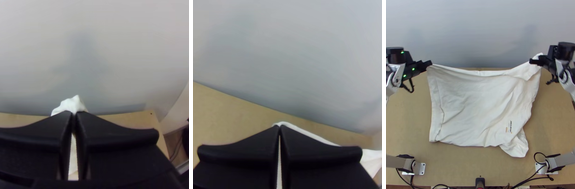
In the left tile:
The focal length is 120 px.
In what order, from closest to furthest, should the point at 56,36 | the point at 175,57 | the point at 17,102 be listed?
the point at 56,36 < the point at 175,57 < the point at 17,102

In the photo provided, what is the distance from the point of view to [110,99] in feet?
1.619

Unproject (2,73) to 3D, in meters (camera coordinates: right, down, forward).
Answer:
(-0.321, -0.068, 0.327)

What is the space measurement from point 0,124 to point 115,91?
19.81 inches

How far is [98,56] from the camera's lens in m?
0.342

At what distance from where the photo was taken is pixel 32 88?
0.397 meters

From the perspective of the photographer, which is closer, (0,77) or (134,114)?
(0,77)

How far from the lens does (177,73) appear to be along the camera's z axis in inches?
18.04

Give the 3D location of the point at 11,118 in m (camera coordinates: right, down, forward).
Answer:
(-0.349, 0.114, 0.421)

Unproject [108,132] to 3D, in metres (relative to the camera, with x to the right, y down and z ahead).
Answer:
(0.007, 0.017, 0.053)

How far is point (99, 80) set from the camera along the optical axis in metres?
0.414

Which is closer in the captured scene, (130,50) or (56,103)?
(130,50)

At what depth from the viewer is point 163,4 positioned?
0.232 metres

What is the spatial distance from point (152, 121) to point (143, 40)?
1.043 feet

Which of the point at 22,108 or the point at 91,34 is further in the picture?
the point at 22,108

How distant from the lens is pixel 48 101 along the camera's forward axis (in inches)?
17.69

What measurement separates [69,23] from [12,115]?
1.449 feet

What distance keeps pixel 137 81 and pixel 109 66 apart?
148 millimetres

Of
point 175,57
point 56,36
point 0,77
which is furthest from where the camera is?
point 175,57

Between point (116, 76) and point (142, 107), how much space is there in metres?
0.278

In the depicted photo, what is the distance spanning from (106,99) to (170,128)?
95.1 centimetres

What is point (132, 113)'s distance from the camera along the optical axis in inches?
18.87

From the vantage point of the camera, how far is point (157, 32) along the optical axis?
302 mm
